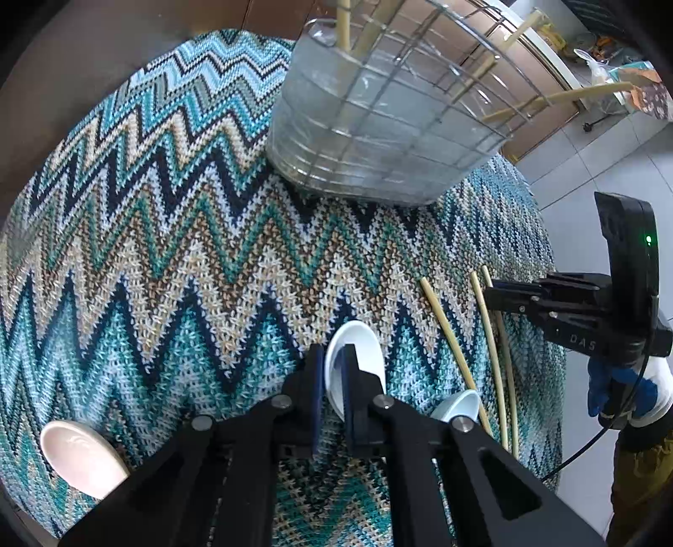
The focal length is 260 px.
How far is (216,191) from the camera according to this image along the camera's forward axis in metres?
0.128

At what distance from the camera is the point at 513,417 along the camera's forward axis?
15.5cm

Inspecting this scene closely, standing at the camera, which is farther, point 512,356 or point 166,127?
point 512,356

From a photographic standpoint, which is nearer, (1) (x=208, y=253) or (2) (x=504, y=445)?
(1) (x=208, y=253)

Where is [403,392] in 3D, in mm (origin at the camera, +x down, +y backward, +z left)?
(61, -131, -39)

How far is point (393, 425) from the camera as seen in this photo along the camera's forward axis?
0.221ft

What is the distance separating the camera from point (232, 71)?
0.552 ft

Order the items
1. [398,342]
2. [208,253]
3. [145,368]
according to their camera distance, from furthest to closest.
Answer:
1. [398,342]
2. [208,253]
3. [145,368]

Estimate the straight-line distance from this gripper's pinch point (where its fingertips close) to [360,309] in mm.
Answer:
26

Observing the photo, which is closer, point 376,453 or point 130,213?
point 376,453

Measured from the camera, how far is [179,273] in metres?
0.107

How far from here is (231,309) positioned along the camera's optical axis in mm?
113

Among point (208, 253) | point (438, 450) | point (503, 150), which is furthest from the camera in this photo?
point (503, 150)

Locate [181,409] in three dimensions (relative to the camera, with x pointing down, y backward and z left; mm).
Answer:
(55, -89, 66)

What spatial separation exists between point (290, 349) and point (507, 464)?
101mm

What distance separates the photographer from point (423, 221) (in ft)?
0.592

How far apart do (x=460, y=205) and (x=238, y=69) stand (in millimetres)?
250

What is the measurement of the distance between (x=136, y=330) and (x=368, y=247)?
0.439ft

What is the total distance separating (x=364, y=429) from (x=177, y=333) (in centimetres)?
8.7

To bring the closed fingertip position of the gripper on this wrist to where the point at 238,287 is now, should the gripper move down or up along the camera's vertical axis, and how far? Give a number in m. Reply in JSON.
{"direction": "up", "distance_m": 0.033}

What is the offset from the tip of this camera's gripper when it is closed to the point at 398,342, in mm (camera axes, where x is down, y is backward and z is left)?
(-1, -9, -37)

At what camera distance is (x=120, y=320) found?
0.089 metres

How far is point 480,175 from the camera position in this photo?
0.254 meters

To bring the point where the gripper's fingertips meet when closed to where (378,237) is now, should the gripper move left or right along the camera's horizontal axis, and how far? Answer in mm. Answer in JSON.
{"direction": "right", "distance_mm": 29}

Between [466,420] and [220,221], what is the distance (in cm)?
13.9

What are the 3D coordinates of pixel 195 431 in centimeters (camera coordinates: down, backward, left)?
(4.4, -6.0, 4.1)

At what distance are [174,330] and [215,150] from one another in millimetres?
111
